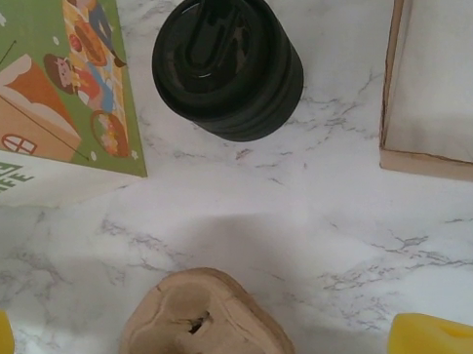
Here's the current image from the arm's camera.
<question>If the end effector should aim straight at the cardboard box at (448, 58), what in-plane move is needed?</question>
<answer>Right: 14.5 cm; up: 4.5 cm</answer>
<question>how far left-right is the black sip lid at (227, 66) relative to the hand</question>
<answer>Right: 1.6 cm</answer>
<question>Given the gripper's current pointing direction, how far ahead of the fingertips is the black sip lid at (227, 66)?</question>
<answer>17.4 cm</answer>
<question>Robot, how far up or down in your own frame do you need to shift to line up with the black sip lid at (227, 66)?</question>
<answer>Up: 3.8 cm</answer>
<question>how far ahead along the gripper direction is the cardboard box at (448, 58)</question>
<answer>16.7 cm</answer>
